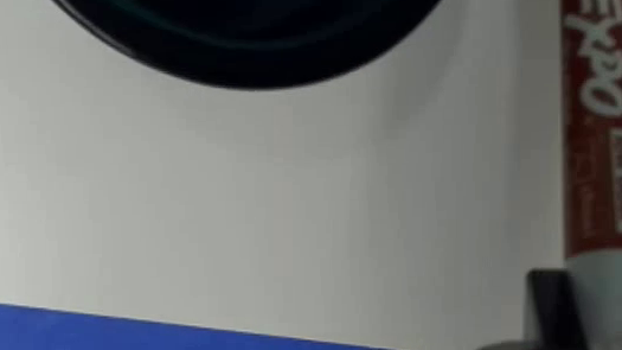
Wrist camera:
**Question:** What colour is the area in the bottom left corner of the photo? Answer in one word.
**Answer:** Blue

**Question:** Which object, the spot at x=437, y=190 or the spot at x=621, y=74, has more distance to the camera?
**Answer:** spot at x=437, y=190

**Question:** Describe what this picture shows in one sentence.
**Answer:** A close view of a pale surface shows part of a round black object at the top, a red and white Expo marker at the right edge, and a blue area at the bottom left.

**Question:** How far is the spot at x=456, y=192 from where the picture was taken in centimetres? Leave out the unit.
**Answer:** 29.1

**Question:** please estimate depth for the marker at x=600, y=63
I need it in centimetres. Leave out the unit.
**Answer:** 18.0

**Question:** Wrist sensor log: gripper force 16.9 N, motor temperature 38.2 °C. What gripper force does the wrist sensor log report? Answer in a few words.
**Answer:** 16.9 N

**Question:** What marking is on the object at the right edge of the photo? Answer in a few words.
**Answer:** Large white EXPO lettering

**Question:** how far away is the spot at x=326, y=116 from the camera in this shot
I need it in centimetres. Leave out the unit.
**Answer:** 27.9

